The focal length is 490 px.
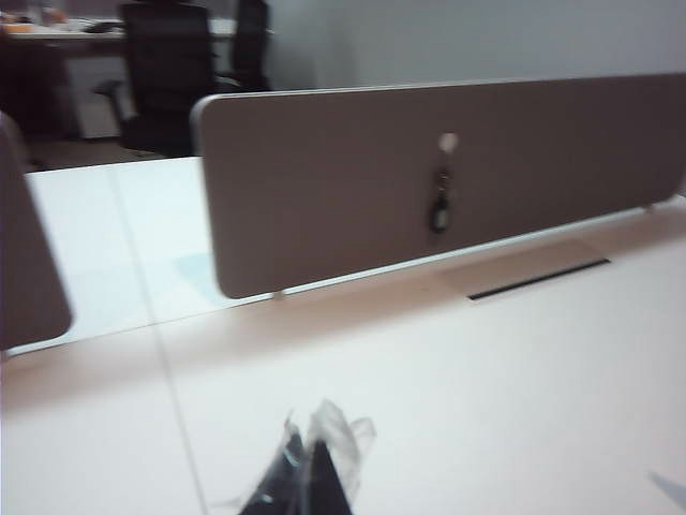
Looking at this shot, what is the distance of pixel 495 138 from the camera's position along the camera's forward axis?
872 millimetres

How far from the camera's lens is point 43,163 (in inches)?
119.02

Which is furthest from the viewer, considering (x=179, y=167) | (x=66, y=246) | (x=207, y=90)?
(x=207, y=90)

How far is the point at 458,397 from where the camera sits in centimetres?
68.0

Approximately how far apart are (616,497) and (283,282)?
54.9cm

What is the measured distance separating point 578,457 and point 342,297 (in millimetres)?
428

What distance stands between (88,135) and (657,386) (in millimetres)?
3780

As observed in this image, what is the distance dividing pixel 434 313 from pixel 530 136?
1.242 feet

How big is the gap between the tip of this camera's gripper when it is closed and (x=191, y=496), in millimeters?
518

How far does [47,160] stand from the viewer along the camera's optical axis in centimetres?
307.9

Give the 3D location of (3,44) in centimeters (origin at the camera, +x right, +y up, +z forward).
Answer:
(-219.5, 135.0, 304.7)

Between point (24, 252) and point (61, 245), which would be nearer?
point (24, 252)

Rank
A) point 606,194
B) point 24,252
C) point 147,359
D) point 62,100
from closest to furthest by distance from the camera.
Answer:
point 24,252 < point 147,359 < point 606,194 < point 62,100

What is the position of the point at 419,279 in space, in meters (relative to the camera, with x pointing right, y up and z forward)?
(0.129, -0.039, 0.924)

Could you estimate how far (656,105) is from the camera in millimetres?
1029

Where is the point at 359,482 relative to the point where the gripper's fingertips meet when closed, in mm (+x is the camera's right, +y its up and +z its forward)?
(18, -218, 465)

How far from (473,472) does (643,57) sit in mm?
1278

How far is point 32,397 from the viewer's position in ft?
2.07

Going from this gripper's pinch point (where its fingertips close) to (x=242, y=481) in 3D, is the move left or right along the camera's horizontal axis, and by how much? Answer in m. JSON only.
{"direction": "left", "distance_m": 0.114}

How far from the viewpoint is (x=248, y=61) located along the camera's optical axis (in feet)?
11.11

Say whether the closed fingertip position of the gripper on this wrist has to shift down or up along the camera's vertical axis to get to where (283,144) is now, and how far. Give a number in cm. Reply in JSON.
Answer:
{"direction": "up", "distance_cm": 20.1}

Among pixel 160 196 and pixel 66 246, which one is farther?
pixel 160 196

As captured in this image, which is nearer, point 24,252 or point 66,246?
point 24,252

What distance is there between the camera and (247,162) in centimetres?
68.5

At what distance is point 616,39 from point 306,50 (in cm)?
286.4

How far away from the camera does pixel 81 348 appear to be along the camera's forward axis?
0.71 m

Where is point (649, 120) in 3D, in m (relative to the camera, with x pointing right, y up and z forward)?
(0.633, 0.295, 1.043)
